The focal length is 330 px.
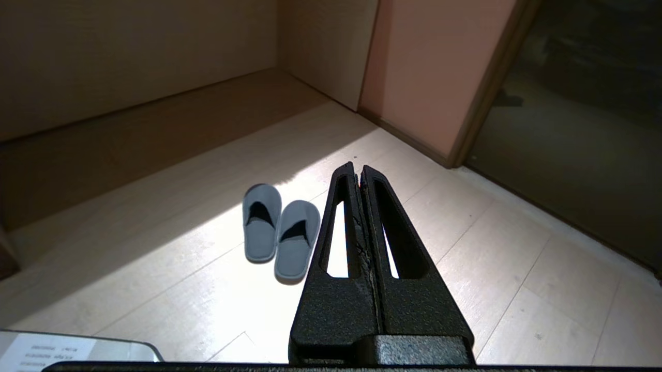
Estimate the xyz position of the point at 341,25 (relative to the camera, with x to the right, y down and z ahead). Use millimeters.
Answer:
(27, -622, 1280)

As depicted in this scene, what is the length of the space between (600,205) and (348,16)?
1062mm

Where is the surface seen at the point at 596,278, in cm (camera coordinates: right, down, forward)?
(76.3, 26.8, 96.0)

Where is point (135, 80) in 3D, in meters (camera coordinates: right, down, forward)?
(-0.730, -0.387, 1.212)

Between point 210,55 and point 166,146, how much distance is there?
0.48 metres

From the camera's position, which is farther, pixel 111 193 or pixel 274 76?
pixel 274 76

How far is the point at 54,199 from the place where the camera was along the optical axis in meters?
0.91

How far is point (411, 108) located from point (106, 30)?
106.7 centimetres

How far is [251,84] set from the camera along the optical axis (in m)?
1.49

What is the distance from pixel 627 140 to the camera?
0.91m

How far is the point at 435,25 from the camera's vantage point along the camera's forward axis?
3.485 feet

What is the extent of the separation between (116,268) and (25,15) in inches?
30.09

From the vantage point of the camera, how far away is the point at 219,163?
1102 millimetres

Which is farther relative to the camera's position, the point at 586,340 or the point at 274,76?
the point at 274,76

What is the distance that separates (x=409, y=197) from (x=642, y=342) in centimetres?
69.1

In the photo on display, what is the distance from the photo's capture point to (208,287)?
790 millimetres

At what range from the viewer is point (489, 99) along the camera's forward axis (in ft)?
3.52

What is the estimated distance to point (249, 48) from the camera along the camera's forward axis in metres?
1.48

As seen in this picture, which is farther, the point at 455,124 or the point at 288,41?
the point at 288,41

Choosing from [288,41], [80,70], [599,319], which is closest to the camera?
[599,319]

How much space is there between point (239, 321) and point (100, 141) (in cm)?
81.4

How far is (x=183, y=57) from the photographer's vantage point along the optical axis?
1.29m

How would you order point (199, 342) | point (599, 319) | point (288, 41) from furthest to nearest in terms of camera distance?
point (288, 41) → point (599, 319) → point (199, 342)
